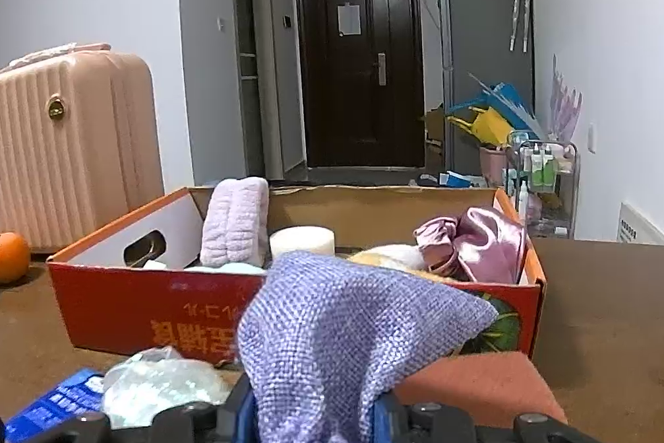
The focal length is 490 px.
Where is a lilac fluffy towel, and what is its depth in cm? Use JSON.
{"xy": [235, 220], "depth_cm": 44.1}
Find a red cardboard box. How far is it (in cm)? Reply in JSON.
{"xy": [114, 306], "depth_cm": 31.2}
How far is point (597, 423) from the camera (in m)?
0.229
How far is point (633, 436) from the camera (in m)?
0.213
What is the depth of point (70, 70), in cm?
43.4
